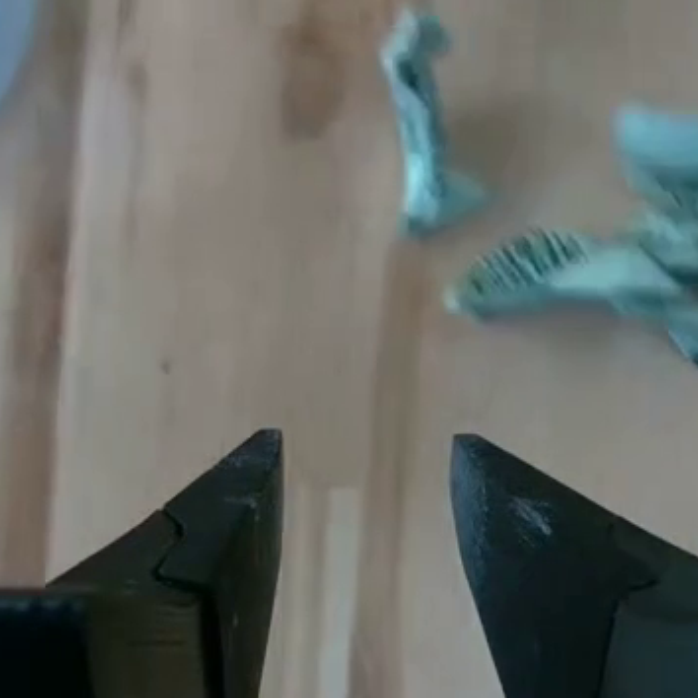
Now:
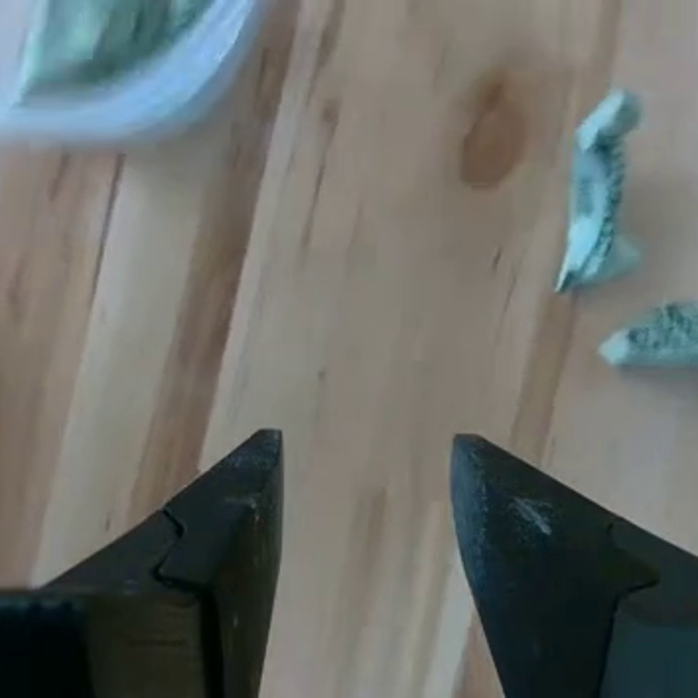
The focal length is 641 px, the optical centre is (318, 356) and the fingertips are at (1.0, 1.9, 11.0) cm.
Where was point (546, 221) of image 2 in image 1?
[382, 166]
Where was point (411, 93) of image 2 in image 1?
[222, 45]
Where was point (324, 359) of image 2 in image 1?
[164, 348]
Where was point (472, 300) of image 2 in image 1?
[314, 262]
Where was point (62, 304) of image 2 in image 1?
out of view
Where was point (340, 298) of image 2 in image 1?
[174, 280]
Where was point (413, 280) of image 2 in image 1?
[249, 249]
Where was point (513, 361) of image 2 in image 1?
[366, 323]
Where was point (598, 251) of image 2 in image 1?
[434, 190]
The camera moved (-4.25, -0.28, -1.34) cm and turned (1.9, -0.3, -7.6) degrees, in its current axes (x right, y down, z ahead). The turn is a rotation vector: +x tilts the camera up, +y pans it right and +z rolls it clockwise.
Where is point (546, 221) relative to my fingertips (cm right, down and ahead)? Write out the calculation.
Match in image 1: (382, 166)
Lens distortion: small
Without the rotation = (382, 166) rotated by (-1.9, 0.3, 7.6) degrees = (408, 199)
Parallax in x = 408 - 546 = -138 px
Pixels from centre = 408 - 318 = 90 px
Depth = (focal length * move right - pixels from centre * move ahead) / parallax = (641 * (-4.25) - 90 * (-1.34)) / (-138) = (-2724.25 - (-120.6)) / (-138) = -2603.65 / (-138) = 18.9 cm
Right of the camera = (x - centre x) * depth / focal length = (546 - 318) * 18.9 / 641 = 6.7 cm
Down from the camera = (y - centre y) * depth / focal length = (221 - 356) * 18.9 / 641 = -4.0 cm
From the fingertips = (right, down, depth) - fingertips = (6.7, -4.0, 18.9) - (1.0, 1.9, 11.0) = (5.7, -5.9, 7.9) cm
Is that point where the fingertips would close? no
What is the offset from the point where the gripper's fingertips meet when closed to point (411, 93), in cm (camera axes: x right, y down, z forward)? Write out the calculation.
Match in image 1: (222, 45)
Lens distortion: small
Without the rotation = (222, 45) rotated by (-1.9, 0.3, 7.6) degrees = (267, 61)
Parallax in x = 267 - 411 = -144 px
Pixels from centre = 267 - 318 = -51 px
Depth = (focal length * move right - pixels from centre * move ahead) / parallax = (641 * (-4.25) - (-51) * (-1.34)) / (-144) = (-2724.25 - 68.34) / (-144) = -2792.59 / (-144) = 19.4 cm
Right of the camera = (x - centre x) * depth / focal length = (411 - 318) * 19.4 / 641 = 2.8 cm
Down from the camera = (y - centre y) * depth / focal length = (93 - 356) * 19.4 / 641 = -8.0 cm
From the fingertips = (right, down, depth) - fingertips = (2.8, -8.0, 19.4) - (1.0, 1.9, 11.0) = (1.8, -9.9, 8.4) cm
Is that point where the fingertips would close? no
